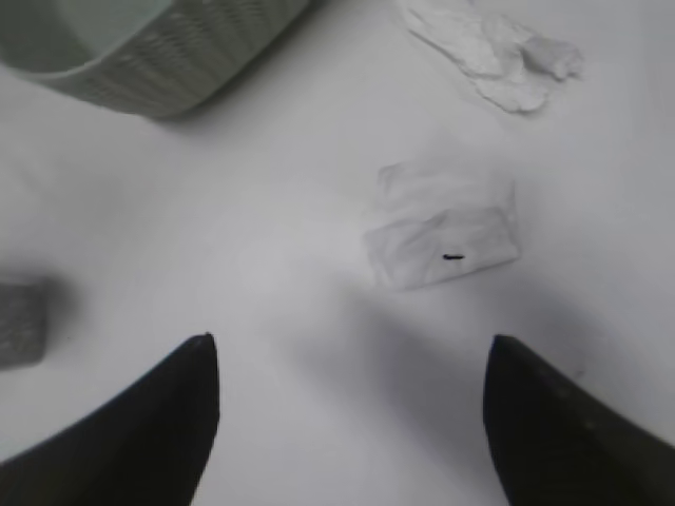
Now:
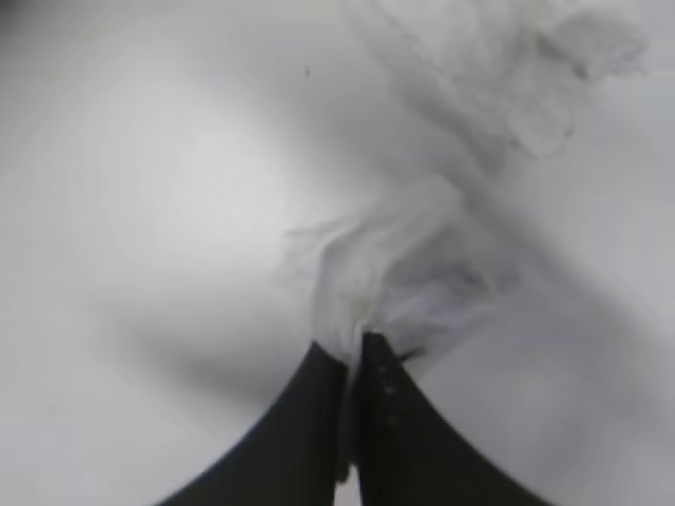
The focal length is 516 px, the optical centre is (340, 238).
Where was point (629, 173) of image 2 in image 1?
[597, 124]
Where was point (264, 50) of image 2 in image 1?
[369, 64]
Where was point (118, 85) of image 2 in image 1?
[289, 87]
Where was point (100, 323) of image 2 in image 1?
[272, 222]
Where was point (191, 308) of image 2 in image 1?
[324, 214]
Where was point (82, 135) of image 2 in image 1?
[268, 114]
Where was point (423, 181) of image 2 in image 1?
[465, 134]
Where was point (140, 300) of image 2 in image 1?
[295, 209]
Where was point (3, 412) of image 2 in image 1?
[211, 279]
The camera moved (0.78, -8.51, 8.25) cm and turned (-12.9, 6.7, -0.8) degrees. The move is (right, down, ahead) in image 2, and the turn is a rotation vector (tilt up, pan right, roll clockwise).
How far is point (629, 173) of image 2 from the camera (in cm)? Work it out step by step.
Same point in image 1: (597, 124)
Lens distortion: small
Corrected for the turn = (597, 124) rotated by (12.9, -6.7, 0.8) degrees = (544, 6)
Shift in y = 6 − 173 = -167 px
Pixels from centre = 6 − 238 = -232 px
Depth = (focal length × move down − pixels from centre × move ahead) / shift = (516 × (-8.51) − (-232) × 8.25) / (-167) = (-4391.16 − (-1914)) / (-167) = -2477.16 / (-167) = 14.8 cm
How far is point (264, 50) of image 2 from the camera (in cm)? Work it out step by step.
Same point in image 1: (369, 64)
Lens distortion: small
Corrected for the turn = (369, 64) rotated by (12.9, -6.7, 0.8) degrees = (312, -79)
Shift in y = -79 − 50 = -129 px
Pixels from centre = -79 − 238 = -317 px
Depth = (focal length × move down − pixels from centre × move ahead) / shift = (516 × (-8.51) − (-317) × 8.25) / (-129) = (-4391.16 − (-2615.25)) / (-129) = -1775.91 / (-129) = 13.8 cm
